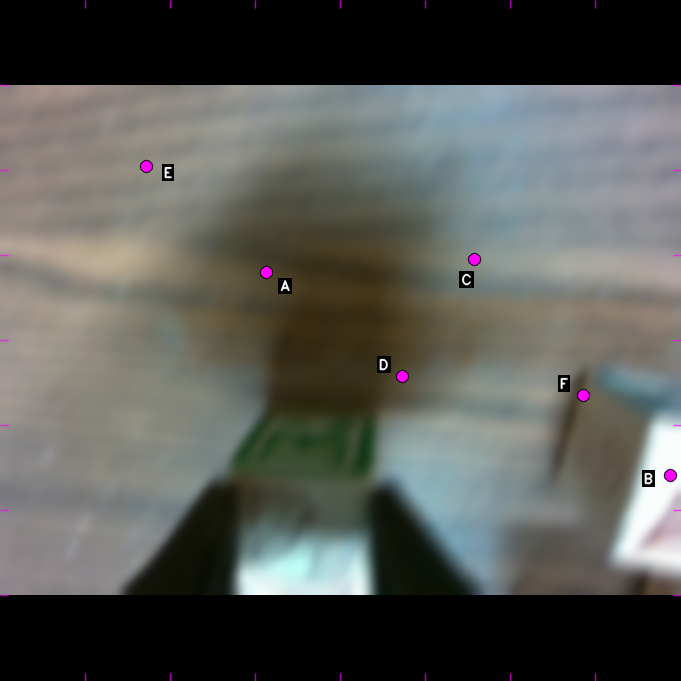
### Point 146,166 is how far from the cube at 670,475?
12.8 cm

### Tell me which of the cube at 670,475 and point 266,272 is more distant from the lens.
point 266,272

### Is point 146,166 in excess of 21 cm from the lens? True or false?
false

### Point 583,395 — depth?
11.0 cm

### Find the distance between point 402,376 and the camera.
11.6 cm

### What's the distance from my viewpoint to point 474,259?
10.8 cm

